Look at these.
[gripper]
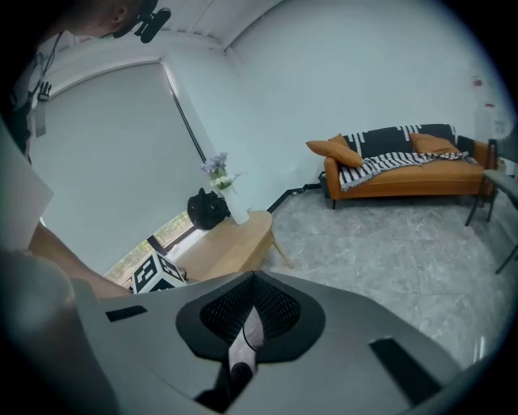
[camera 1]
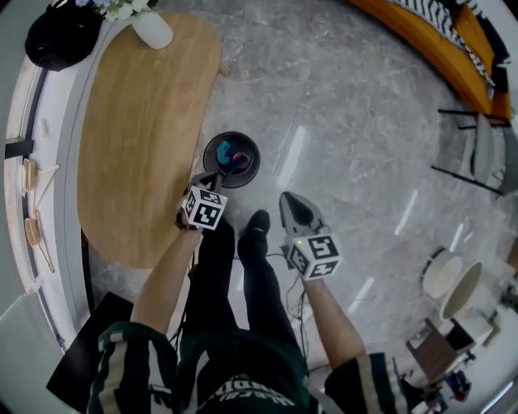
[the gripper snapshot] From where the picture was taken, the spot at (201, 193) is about 40 inches away.
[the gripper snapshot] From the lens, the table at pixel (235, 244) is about 23 inches away.
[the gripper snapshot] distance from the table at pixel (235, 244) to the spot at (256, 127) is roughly 62 inches
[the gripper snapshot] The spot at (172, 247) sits 41 inches from the camera.
